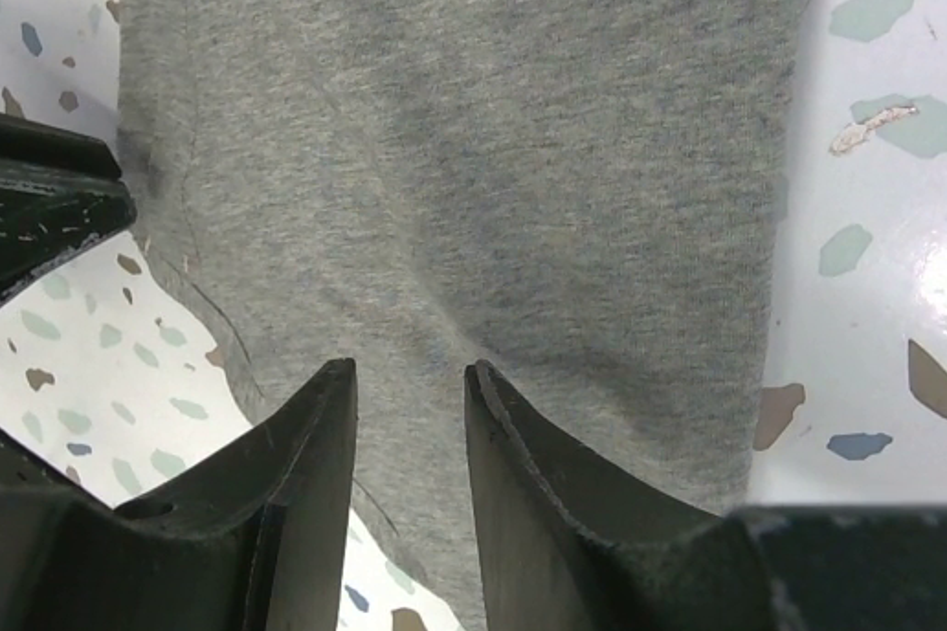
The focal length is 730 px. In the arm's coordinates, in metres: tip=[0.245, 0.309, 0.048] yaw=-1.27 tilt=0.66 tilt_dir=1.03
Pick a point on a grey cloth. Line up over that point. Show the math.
Grey cloth: at (456, 99)
Spot straight below the gripper: (469, 314)
Error right in the image ≈ -0.005 m
Error up in the image ≈ 0.050 m
Image right, in the arm's axes = (cos(yaw), sin(yaw)) = (cos(-1.27), sin(-1.27)) = (0.296, -0.955)
Image up, in the arm's axes = (-sin(yaw), cos(yaw)) = (0.955, 0.296)
Move = error right × image right + error up × image up = -0.005 × (0.296, -0.955) + 0.050 × (0.955, 0.296) = (0.046, 0.020) m
Goal = tip + move = (0.245, 0.309) + (0.046, 0.020) = (0.291, 0.329) m
Distance to move = √(0.046² + 0.020²) = 0.050 m
Lined up already (within 0.02 m)? 0.050 ≥ 0.02, so no
